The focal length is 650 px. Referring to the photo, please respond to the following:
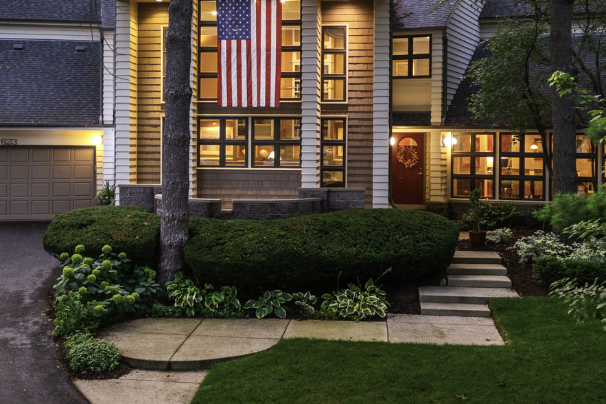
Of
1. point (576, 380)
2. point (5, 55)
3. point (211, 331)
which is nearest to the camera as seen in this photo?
point (576, 380)

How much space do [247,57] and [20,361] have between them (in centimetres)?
710

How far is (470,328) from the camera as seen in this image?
31.2ft

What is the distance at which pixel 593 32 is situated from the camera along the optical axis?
14.6 meters

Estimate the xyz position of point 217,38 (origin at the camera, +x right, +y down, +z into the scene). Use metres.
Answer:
(-1.87, -3.55, 13.83)

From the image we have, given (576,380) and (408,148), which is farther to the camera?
(408,148)

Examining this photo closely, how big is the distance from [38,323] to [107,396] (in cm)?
290

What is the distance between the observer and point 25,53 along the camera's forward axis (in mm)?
17852

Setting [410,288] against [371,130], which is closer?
[410,288]

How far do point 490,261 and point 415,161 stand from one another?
6.20 meters

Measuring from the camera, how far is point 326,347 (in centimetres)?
845

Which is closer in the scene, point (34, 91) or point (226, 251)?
point (226, 251)

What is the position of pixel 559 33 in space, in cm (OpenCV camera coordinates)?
(492, -325, 1243)

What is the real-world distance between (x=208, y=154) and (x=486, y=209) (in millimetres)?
6542

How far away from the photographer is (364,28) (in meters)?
14.4

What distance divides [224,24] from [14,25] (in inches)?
344

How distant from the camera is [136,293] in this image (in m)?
9.65

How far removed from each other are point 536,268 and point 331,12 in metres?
7.00

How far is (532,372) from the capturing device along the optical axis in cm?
774

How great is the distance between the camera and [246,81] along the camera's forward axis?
12759 millimetres

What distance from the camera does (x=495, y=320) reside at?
9.81m

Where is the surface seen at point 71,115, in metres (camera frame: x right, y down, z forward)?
(-6.00, -2.25, 16.44)

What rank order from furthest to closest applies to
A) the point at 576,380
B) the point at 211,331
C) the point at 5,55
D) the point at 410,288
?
1. the point at 5,55
2. the point at 410,288
3. the point at 211,331
4. the point at 576,380
